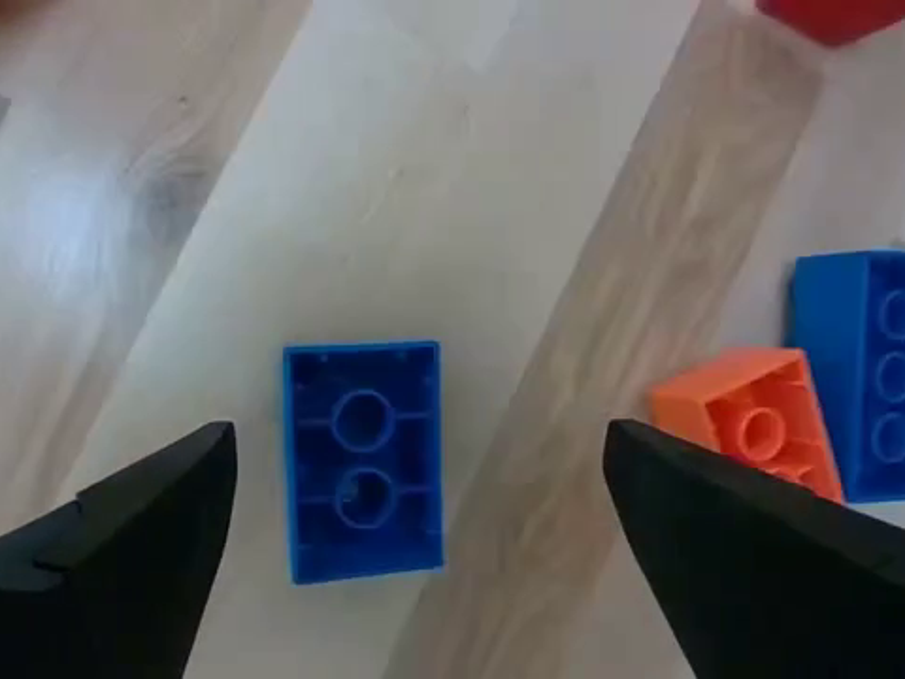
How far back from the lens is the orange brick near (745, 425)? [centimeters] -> 14.8
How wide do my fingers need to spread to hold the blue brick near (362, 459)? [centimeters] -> 3.3
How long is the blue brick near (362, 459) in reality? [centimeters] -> 5.0
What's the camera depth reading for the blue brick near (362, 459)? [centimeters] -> 13.3
